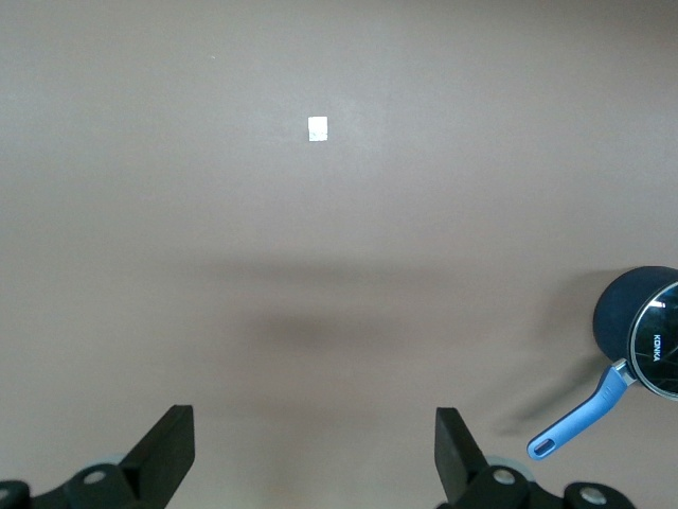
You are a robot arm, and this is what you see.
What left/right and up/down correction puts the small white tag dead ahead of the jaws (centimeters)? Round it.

2 centimetres to the left, 21 centimetres up

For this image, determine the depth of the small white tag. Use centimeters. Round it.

roughly 54 centimetres

